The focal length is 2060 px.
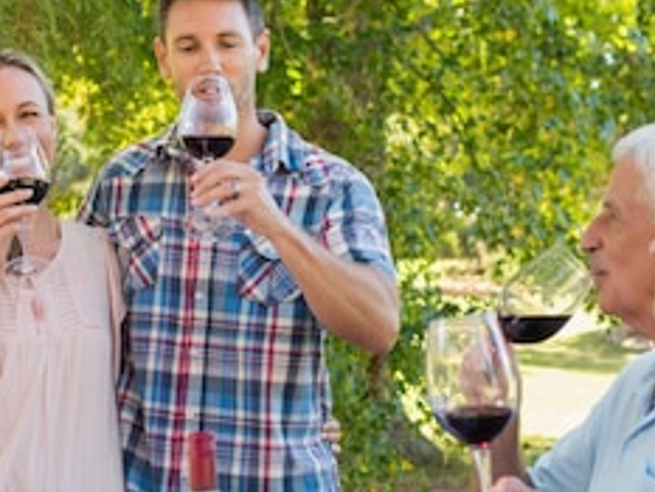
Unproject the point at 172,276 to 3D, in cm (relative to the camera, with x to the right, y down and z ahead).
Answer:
(-30, 6, 398)

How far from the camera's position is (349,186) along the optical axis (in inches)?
163

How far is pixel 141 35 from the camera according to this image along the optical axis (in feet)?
20.9

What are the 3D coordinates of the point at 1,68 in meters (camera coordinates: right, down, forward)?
(-0.62, -0.34, 3.94)

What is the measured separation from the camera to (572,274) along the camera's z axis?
3.41 meters

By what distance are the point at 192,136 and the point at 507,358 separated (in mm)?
1030

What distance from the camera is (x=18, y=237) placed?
12.8 feet

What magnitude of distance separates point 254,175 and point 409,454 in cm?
576

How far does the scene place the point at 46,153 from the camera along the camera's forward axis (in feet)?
12.7

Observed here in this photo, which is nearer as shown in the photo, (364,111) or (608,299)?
(608,299)

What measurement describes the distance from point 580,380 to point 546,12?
1477 cm

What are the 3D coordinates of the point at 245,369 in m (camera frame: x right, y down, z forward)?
(-0.16, 0.24, 3.95)

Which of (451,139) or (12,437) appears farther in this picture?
(451,139)

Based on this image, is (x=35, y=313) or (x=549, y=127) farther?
(x=549, y=127)

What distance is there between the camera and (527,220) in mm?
7258

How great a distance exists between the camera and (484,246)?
756 cm

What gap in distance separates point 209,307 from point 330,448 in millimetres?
404

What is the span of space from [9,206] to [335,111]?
3.40 meters

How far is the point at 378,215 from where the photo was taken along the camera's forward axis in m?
4.12

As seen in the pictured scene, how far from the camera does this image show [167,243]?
4.04 m

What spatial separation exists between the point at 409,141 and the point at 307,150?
327cm
